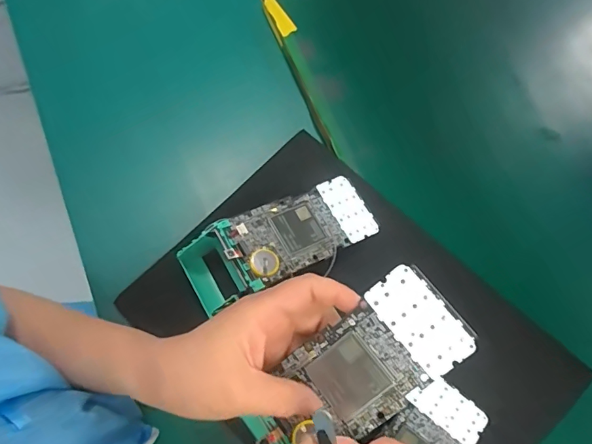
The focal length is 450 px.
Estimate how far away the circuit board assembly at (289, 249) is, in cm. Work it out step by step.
Endpoints: (189, 282), (363, 199)
True size ≈ 17.2 cm
Apparent size = √((363 − 189)² + (282 − 199)²) = 193 px
Depth = focal length × true size ÷ apparent size = 450 × 17.2 ÷ 193 = 40.1 cm
